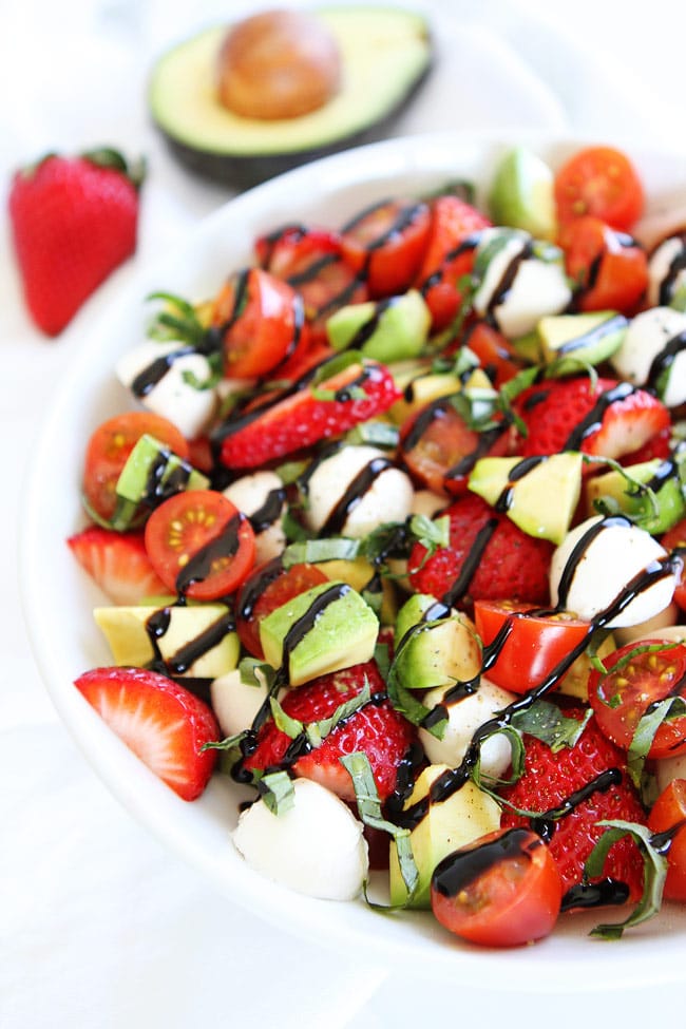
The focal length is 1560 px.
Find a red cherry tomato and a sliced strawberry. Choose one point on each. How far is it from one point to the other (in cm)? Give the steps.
Red cherry tomato: pixel (498, 890), depth ≈ 28.6 cm
Sliced strawberry: pixel (585, 814), depth ≈ 30.5 cm
Offset across the image ≈ 2.1 cm
Depth offset = 30.5 - 28.6 = 1.9 cm
Total distance = sqrt(offset across the image^2 + depth offset^2) = sqrt(2.1^2 + 1.9^2) = 2.8 cm
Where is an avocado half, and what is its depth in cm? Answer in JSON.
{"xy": [305, 137], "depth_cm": 44.0}
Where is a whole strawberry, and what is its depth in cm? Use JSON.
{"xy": [71, 229], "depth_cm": 44.3}
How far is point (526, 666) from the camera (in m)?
0.318
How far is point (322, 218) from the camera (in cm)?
41.2
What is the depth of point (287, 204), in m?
0.405
